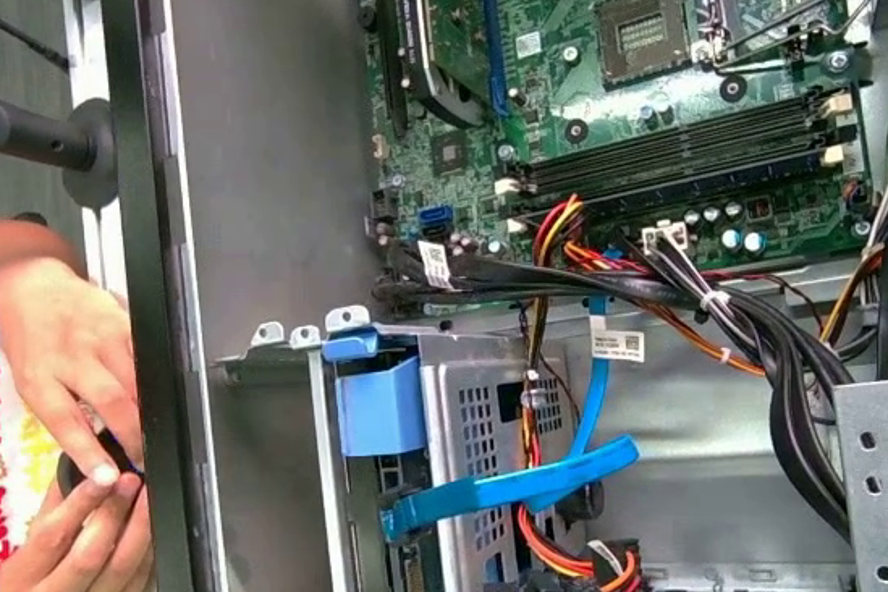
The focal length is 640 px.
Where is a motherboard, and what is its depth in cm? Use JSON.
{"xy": [673, 94], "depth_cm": 30.0}
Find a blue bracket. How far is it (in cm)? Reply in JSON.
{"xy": [471, 494], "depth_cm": 16.8}
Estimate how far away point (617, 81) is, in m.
0.309
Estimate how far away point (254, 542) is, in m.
0.256
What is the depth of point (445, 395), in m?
0.213
